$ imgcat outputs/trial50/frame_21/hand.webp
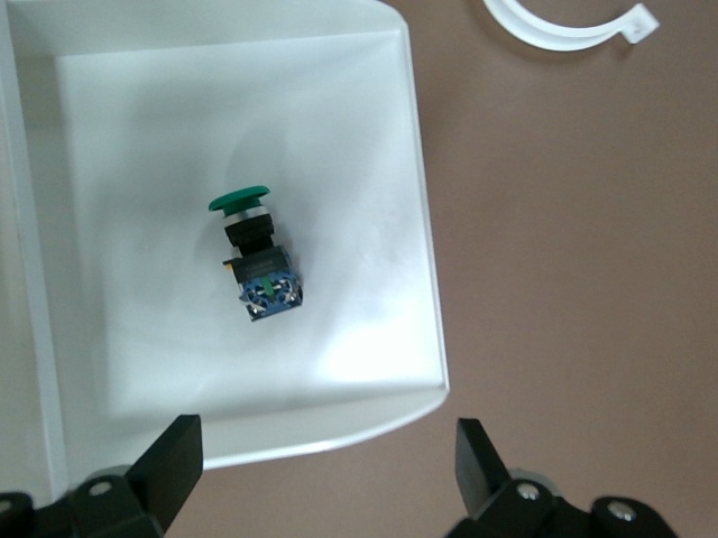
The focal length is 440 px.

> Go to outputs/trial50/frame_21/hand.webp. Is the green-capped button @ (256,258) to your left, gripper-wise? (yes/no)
yes
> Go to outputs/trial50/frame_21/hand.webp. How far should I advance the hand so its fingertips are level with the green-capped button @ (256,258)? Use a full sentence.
Counting only the direction the gripper points, the green-capped button @ (256,258) is ahead of the jaw tips by 105 millimeters.
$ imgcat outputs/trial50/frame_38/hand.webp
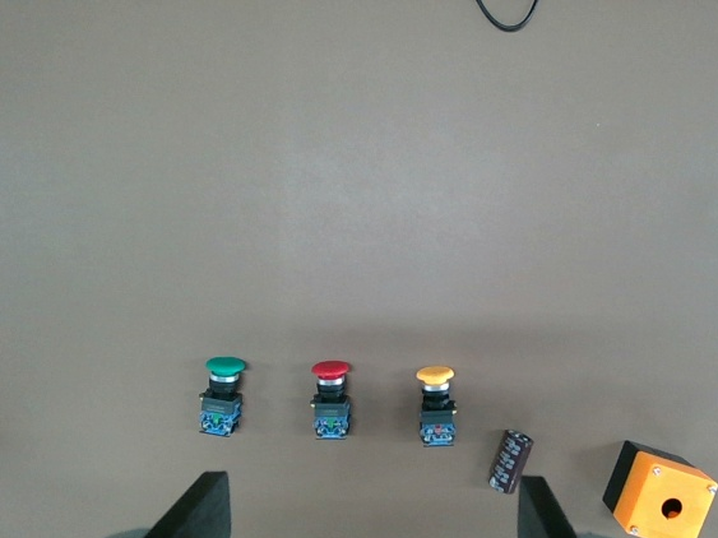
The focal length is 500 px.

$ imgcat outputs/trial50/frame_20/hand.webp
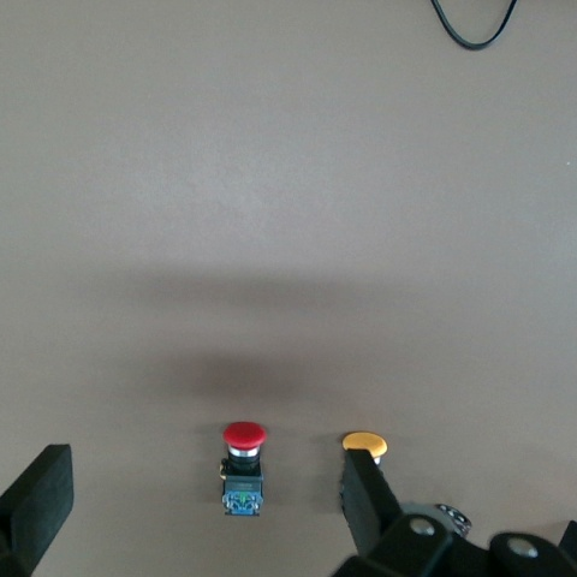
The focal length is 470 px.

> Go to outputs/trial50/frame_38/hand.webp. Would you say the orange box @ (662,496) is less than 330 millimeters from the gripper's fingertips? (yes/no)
no
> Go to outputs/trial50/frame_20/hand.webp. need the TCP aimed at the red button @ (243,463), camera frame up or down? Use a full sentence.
Judging by the wrist camera, the tool tip reaches alignment with the red button @ (243,463) by moving down.
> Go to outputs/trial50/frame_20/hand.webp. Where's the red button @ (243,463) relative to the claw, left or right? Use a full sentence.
To grasp the red button @ (243,463), the jaws have to slide right.
